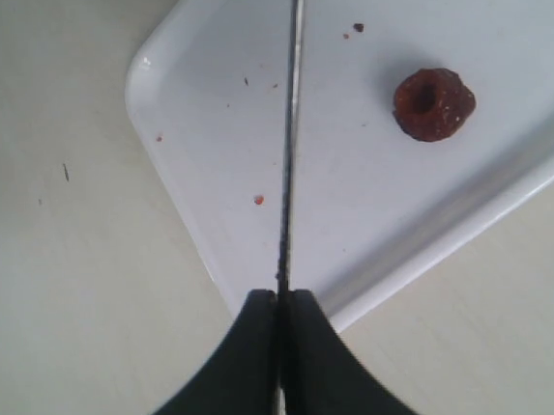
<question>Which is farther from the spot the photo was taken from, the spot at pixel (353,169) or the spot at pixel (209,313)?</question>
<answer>spot at pixel (209,313)</answer>
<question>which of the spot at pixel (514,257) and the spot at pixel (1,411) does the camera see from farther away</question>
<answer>spot at pixel (1,411)</answer>
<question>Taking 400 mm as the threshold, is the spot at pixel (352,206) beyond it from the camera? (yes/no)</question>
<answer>No.</answer>
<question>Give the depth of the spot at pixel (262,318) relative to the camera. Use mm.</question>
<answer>100</answer>
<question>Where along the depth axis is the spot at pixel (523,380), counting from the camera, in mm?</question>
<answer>166</answer>
